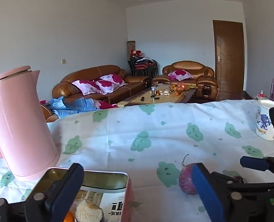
dist the surface at [50, 88] to the small jar seen at [89, 215] (feet) = 9.0
farther from viewpoint the small jar seen at [89, 215] vs the surface at [149, 86] = surface at [149, 86]
Distance (the surface at [192, 43], the surface at [149, 86]) (feet) = 6.0
